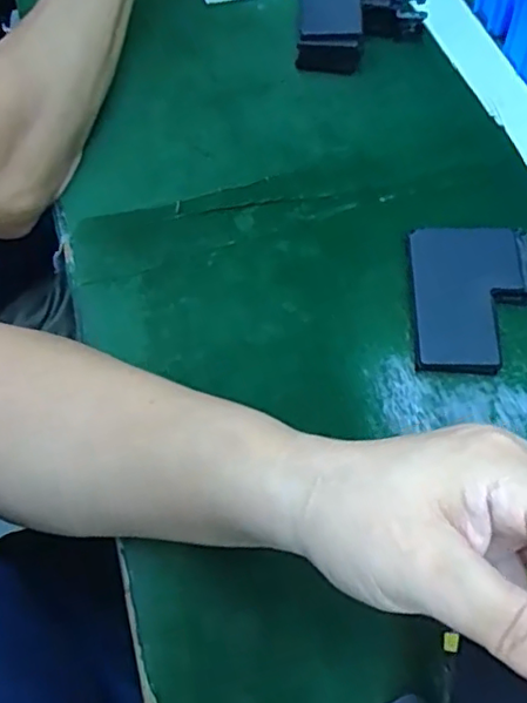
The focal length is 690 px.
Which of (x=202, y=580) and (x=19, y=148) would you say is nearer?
(x=202, y=580)

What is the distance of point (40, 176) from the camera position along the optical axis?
414 millimetres

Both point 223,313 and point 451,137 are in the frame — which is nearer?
point 223,313

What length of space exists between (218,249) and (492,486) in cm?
25.4

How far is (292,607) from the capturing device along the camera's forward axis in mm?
327

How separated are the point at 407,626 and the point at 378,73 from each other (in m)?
0.37

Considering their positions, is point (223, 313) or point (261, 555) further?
point (223, 313)

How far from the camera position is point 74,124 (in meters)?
0.42

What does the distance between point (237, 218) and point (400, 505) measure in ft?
0.86

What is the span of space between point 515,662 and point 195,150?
36.1 centimetres

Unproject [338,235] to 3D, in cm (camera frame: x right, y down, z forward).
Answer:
(4.7, -7.2, 42.2)

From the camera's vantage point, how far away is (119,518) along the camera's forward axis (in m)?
0.29

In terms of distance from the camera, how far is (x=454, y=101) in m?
0.47

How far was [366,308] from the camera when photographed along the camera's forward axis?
398 millimetres

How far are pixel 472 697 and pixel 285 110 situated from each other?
36.8 cm

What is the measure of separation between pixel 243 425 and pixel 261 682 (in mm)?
128

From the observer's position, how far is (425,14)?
487mm

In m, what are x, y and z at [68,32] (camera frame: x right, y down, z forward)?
(-0.120, -0.196, 0.409)

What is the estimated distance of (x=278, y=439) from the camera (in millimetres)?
250

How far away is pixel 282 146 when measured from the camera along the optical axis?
45.7 centimetres

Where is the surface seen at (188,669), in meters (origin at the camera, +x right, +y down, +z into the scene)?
(-0.033, 0.140, 0.315)

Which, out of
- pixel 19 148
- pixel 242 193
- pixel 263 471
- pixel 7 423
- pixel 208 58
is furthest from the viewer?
pixel 208 58

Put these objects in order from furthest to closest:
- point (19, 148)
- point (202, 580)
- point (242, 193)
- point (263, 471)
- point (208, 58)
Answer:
point (208, 58) > point (242, 193) > point (19, 148) > point (202, 580) > point (263, 471)
